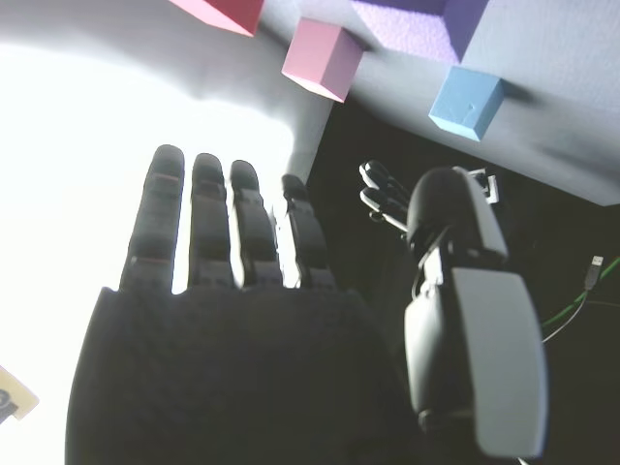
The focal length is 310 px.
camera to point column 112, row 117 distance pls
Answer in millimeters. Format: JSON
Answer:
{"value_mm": 397}
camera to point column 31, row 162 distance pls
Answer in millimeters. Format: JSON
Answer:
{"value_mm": 356}
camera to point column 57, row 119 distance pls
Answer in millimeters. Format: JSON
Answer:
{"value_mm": 358}
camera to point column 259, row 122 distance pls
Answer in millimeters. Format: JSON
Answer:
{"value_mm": 578}
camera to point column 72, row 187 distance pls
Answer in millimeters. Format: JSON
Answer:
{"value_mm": 399}
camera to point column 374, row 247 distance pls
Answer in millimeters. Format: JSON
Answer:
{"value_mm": 906}
